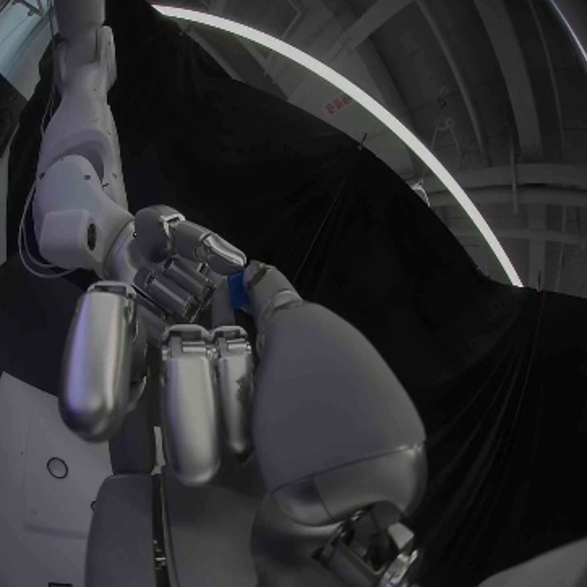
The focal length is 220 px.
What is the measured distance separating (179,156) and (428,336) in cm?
122.9

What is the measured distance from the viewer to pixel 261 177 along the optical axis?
31.41 inches

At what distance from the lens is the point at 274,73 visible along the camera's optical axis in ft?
7.23

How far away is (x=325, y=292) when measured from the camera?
2.644 ft

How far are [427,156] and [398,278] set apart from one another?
1.04 m

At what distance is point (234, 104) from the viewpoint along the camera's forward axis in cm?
84.7

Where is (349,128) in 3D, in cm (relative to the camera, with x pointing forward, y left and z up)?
(223.2, -66.6, 151.3)

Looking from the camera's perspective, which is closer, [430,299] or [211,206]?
[211,206]

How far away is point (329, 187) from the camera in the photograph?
2.899 feet

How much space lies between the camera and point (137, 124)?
27.09 inches

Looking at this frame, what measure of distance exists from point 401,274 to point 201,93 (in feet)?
3.73

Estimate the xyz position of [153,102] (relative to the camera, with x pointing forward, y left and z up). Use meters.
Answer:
(0.726, 0.615, 0.715)

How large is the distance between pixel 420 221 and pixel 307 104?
204.4 cm

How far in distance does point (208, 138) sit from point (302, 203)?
0.44 metres

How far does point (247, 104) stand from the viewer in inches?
34.10

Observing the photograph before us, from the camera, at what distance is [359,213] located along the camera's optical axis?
0.92 meters

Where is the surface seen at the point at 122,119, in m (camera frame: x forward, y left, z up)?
(0.673, 0.743, 0.649)

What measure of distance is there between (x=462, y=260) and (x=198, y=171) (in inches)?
55.18

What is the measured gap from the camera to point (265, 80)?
90.52 inches

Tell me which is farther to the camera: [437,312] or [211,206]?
[437,312]
